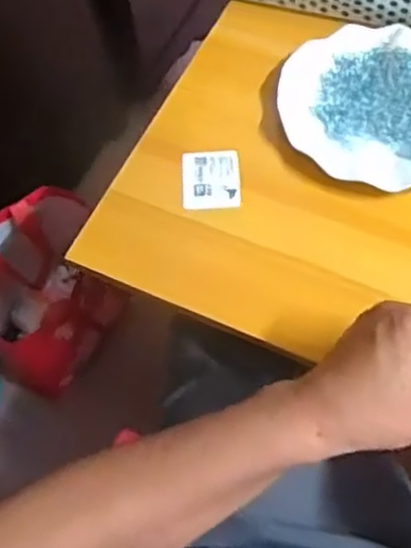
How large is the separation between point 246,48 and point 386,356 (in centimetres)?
38.3

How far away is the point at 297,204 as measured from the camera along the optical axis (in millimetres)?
573

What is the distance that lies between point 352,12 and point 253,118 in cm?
15.4

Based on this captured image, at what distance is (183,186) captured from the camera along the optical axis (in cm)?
58.8

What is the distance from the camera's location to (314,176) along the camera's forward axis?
22.96 inches

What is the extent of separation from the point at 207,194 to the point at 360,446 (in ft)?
0.87

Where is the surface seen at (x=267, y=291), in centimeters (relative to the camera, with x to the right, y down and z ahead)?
(4.8, 1.2, 53.4)

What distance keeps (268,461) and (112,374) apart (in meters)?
0.71

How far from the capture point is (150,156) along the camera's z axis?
1.968 feet

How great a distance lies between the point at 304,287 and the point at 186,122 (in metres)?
0.20

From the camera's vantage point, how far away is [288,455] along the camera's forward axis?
15.94 inches

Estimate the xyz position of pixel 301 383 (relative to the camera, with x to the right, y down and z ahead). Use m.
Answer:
(0.059, 0.065, 0.425)

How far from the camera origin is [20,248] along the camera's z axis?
3.135 ft

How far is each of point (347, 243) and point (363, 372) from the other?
170 mm

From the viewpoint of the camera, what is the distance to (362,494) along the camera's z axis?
0.54 metres

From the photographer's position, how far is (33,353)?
90.1 centimetres

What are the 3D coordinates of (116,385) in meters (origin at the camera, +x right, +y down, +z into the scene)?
(-0.138, 0.168, 1.093)

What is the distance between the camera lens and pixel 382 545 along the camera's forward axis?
528mm
